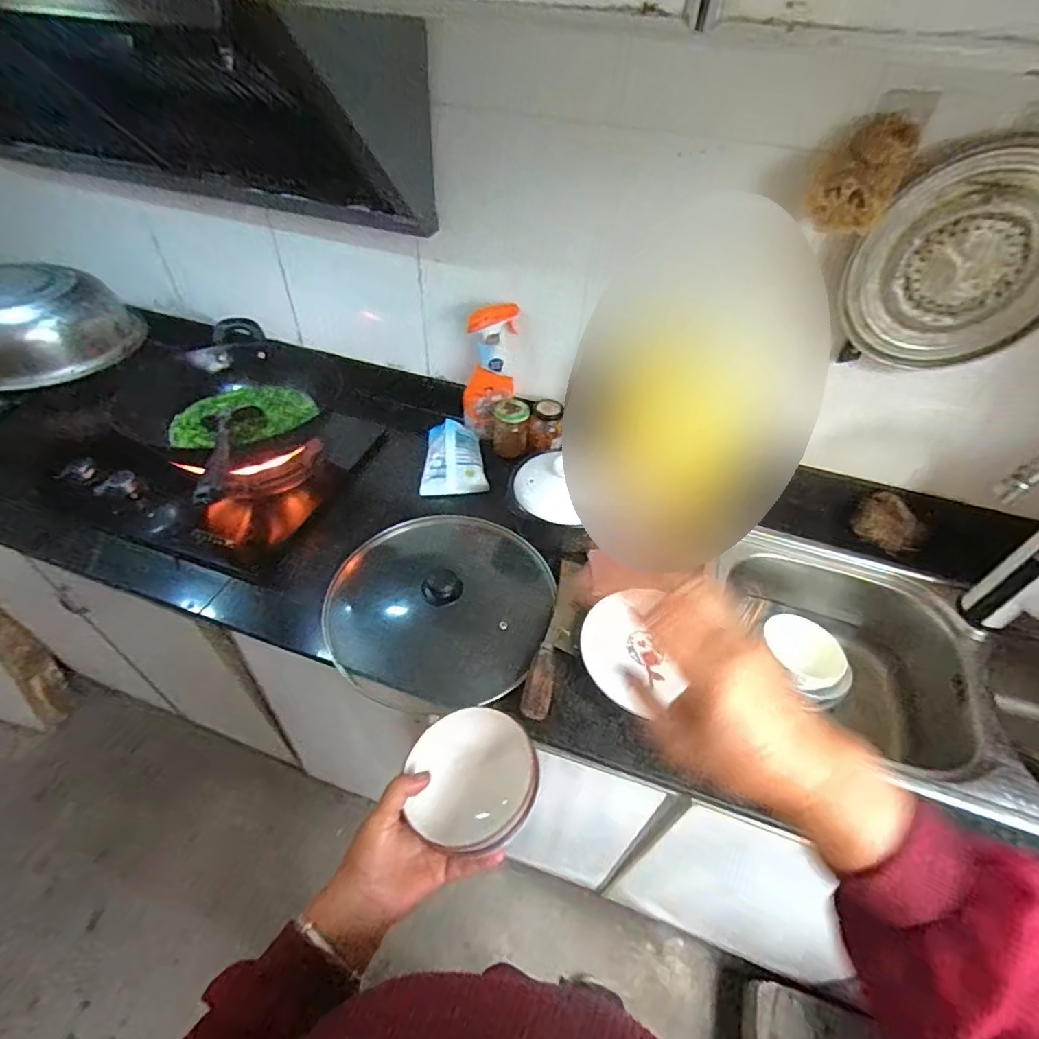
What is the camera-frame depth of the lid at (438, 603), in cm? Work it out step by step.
Edges: (320, 614), (550, 614)
Real size parallel to the image plane ~ 34.4 cm
Size in the image = 550 - 320 = 230 px
Focal length ~ 520 px
Depth = focal length * real size / size in the image = 520 * 34.4 / 230 = 77.8 cm
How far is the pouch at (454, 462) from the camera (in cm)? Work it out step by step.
Edges: (449, 418), (449, 496)
Real size parallel to the image plane ~ 14.6 cm
Size in the image = 496 - 418 = 78 px
Depth = focal length * real size / size in the image = 520 * 14.6 / 78 = 97.3 cm
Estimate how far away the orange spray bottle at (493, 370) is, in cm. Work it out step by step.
Edges: (494, 304), (485, 437)
Real size parallel to the image plane ~ 24.5 cm
Size in the image = sqrt((494 - 485)**2 + (437 - 304)**2) = 133 px
Depth = focal length * real size / size in the image = 520 * 24.5 / 133 = 95.8 cm
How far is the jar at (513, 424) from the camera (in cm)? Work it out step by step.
Edges: (514, 397), (507, 459)
Real size parallel to the image plane ~ 11.9 cm
Size in the image = sqrt((514 - 507)**2 + (459 - 397)**2) = 62 px
Depth = focal length * real size / size in the image = 520 * 11.9 / 62 = 99.8 cm
